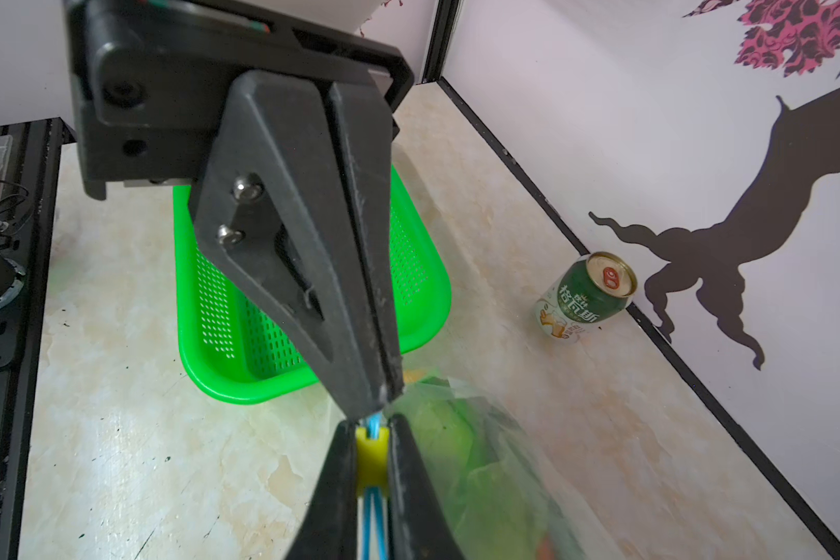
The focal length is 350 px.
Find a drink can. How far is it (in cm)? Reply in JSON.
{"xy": [591, 292], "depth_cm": 36.9}
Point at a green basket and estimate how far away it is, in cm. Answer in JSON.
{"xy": [242, 361], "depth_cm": 38.5}
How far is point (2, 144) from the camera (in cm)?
53.8
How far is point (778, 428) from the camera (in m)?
0.404
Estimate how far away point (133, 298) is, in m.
0.425
